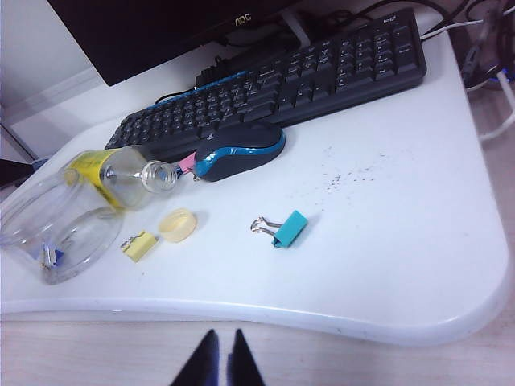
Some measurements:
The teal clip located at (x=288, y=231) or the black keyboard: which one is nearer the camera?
The teal clip.

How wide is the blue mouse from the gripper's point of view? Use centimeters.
About 4.6 cm.

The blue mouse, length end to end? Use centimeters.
About 9.1 cm.

